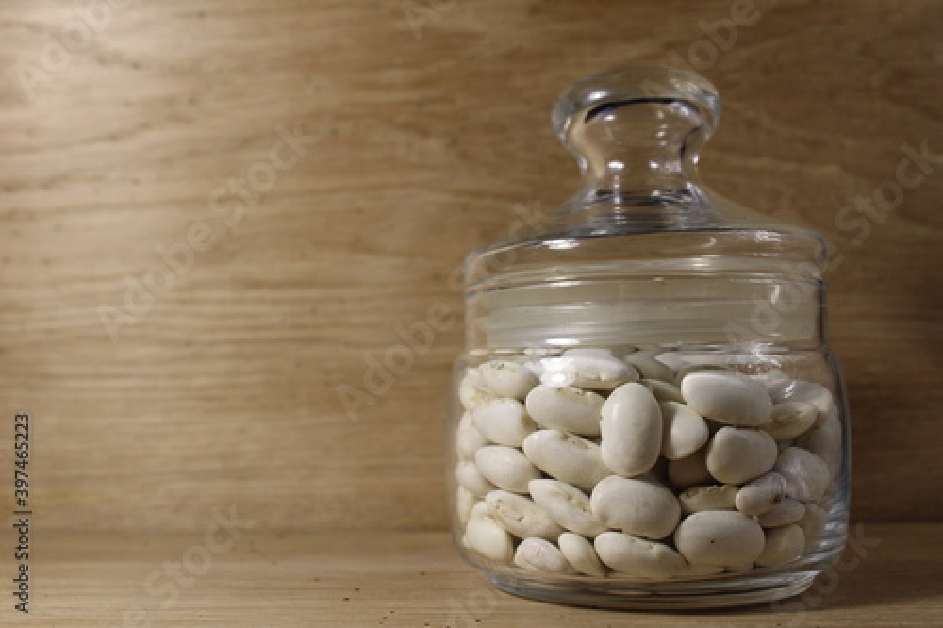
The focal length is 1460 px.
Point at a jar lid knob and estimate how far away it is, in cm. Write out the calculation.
Position in the image: (640, 142)
Opposite edges: (615, 68), (670, 227)
Apparent span = sqrt((670 - 615)^2 + (227 - 68)^2) = 168 px
Physical span ≈ 4.7 cm
Distance = focal length * physical span / apparent span = 1460 * 4.7 / 168 = 40.8 cm
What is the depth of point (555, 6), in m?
0.492
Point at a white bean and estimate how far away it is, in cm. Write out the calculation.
Position in the image: (638, 557)
Opposite edges: (593, 544), (687, 568)
Apparent span = sqrt((687 - 593)^2 + (568 - 544)^2) = 97 px
Physical span ≈ 2.4 cm
Distance = focal length * physical span / apparent span = 1460 * 2.4 / 97 = 36.1 cm
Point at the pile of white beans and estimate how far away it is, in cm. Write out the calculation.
Position in the image: (640, 466)
Opposite edges: (459, 459), (840, 466)
Apparent span = sqrt((840 - 459)^2 + (466 - 459)^2) = 381 px
Physical span ≈ 9.4 cm
Distance = focal length * physical span / apparent span = 1460 * 9.4 / 381 = 36.0 cm
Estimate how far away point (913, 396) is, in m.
0.477
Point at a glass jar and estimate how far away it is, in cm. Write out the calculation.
Position in the image: (649, 380)
Opposite edges: (638, 66), (657, 606)
Apparent span = sqrt((657 - 638)^2 + (606 - 66)^2) = 540 px
Physical span ≈ 13.8 cm
Distance = focal length * physical span / apparent span = 1460 * 13.8 / 540 = 37.3 cm
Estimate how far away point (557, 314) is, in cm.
38.3
